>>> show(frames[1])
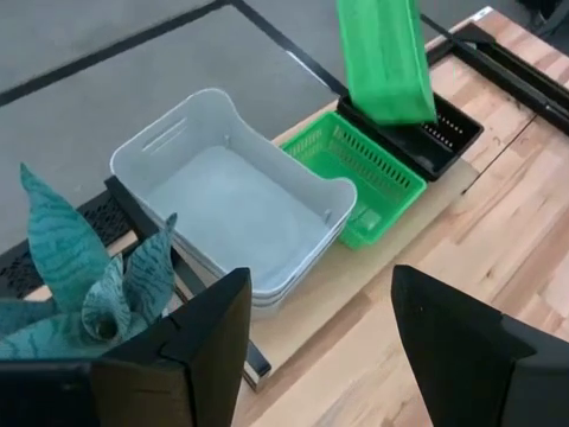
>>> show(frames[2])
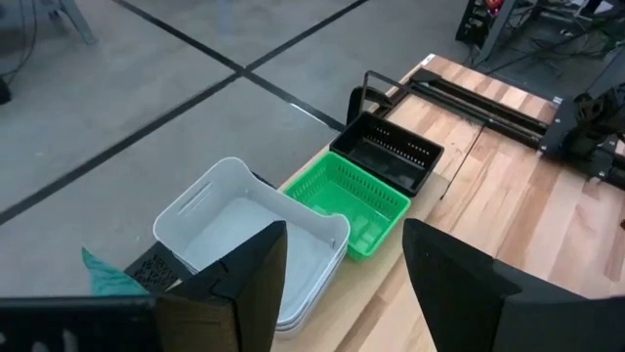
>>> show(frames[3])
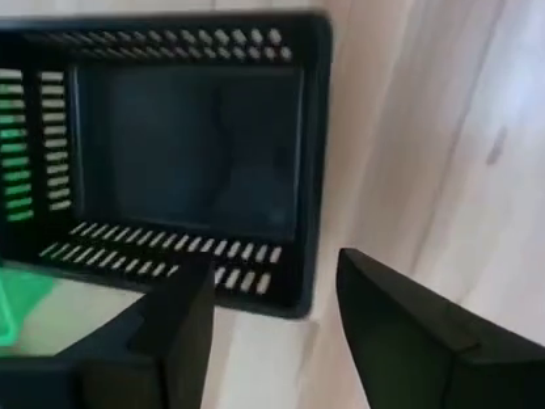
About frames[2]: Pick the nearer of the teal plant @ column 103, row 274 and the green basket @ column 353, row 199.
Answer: teal plant
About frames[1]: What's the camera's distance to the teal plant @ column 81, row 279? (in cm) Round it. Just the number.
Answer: 31
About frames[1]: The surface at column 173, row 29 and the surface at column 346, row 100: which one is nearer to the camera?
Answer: surface at column 346, row 100
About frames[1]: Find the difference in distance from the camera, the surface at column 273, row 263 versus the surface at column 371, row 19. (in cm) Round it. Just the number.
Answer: 9
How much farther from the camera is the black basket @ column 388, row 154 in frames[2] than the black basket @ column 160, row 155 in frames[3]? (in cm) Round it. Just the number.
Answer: 36
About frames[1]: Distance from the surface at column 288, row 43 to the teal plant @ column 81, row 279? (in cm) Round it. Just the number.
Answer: 193
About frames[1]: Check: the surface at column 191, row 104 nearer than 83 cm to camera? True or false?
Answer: True.
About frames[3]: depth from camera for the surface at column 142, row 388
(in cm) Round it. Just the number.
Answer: 5
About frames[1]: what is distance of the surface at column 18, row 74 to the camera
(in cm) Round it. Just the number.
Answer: 173
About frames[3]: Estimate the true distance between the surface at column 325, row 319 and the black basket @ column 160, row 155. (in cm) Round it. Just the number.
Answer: 13
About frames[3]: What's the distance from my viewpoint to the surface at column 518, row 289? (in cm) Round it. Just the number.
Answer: 20
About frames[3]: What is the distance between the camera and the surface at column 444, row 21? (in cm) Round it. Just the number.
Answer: 18
